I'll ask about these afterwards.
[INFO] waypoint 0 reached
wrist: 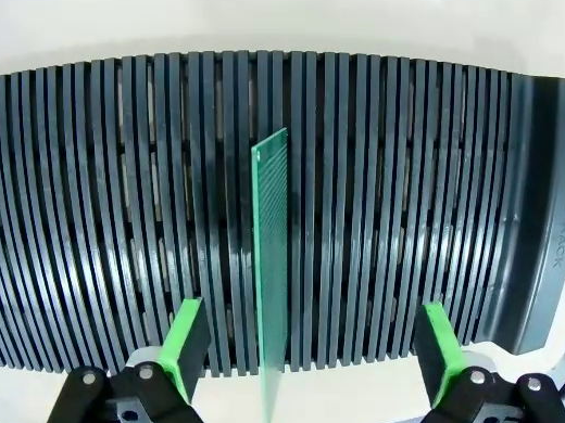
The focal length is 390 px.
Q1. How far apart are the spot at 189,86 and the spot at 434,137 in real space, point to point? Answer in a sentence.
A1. The vector from the spot at 189,86 to the spot at 434,137 has a length of 0.126 meters.

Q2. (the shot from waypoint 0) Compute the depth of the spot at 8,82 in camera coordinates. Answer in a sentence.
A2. The z-distance from the camera to the spot at 8,82 is 0.156 meters.

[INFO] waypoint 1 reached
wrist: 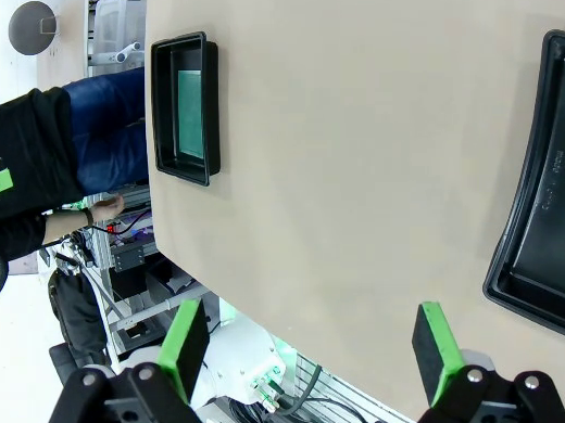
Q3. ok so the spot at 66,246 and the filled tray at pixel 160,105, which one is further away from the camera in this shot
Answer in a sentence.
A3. Depth comparison of the spot at 66,246 and the filled tray at pixel 160,105: the farther is the spot at 66,246.

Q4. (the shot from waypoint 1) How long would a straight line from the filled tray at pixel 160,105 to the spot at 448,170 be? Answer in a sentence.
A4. Between the filled tray at pixel 160,105 and the spot at 448,170, the distance is 0.416 meters.

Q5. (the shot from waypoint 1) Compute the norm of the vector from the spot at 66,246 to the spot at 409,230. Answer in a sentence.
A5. The Euclidean distance from the spot at 66,246 to the spot at 409,230 measures 2.004 meters.

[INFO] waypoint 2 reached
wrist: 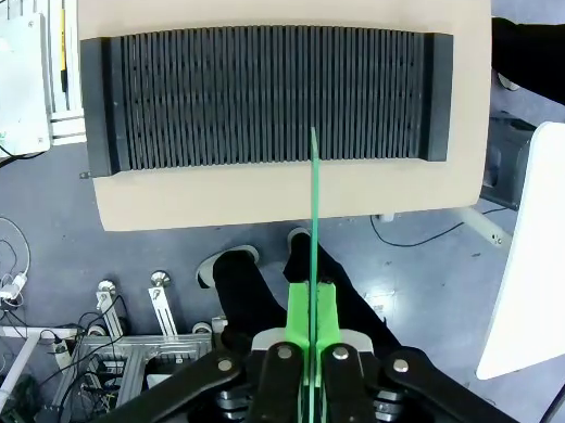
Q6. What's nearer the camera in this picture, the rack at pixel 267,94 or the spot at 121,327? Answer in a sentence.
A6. Weighing the rack at pixel 267,94 against the spot at 121,327 for camera distance, the nearer is the rack at pixel 267,94.

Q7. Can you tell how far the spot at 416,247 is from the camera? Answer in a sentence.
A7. The spot at 416,247 lies at roughly 1.682 meters from the camera.

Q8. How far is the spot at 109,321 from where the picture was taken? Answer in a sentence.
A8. Relative to the camera, the spot at 109,321 sits at a depth of 1.470 meters.

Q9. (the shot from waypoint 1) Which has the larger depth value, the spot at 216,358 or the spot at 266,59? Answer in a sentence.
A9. Of the spot at 216,358 and the spot at 266,59, the more distant from the viewpoint is the spot at 216,358.

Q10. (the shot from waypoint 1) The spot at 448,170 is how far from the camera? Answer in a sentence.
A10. The distance from the camera to the spot at 448,170 is 0.283 meters.

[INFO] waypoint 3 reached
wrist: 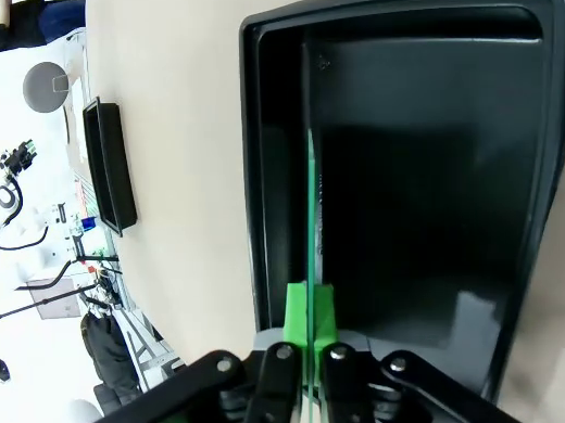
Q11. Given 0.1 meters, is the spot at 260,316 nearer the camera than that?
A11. No.

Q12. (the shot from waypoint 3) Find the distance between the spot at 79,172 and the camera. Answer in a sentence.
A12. Looking through the camera, the spot at 79,172 is about 1.921 meters away.

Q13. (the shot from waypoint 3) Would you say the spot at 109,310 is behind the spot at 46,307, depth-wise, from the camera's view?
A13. No.

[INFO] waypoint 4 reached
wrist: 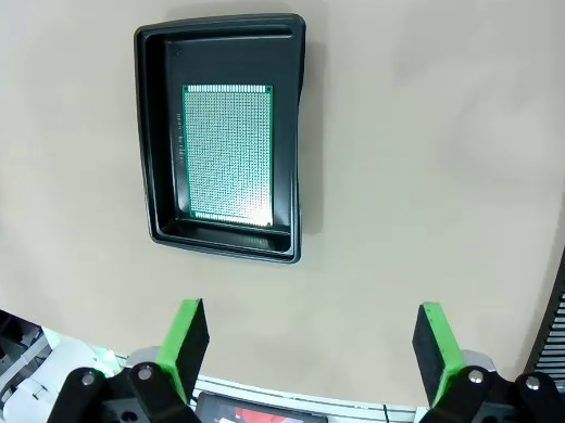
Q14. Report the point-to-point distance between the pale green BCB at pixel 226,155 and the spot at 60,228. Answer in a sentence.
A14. In the real scene, the pale green BCB at pixel 226,155 and the spot at 60,228 are separated by 0.257 meters, point to point.

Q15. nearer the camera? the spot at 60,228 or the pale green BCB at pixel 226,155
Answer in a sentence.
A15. Of the pale green BCB at pixel 226,155 and the spot at 60,228, the one nearer the lens is the pale green BCB at pixel 226,155.

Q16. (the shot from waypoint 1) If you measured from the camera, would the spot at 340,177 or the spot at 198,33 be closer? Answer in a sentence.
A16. Measured from the camera, the closer of the spot at 340,177 and the spot at 198,33 is the spot at 340,177.

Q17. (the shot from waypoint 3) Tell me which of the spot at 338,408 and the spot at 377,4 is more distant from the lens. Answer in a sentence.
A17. Given the spot at 338,408 and the spot at 377,4, the farther one from the lens is the spot at 377,4.

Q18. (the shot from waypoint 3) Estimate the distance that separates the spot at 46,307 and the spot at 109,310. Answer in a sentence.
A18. The distance from the spot at 46,307 to the spot at 109,310 is 1.066 meters.

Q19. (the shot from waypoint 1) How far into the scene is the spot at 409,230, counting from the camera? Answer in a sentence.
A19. The spot at 409,230 sits 0.322 meters from the camera.

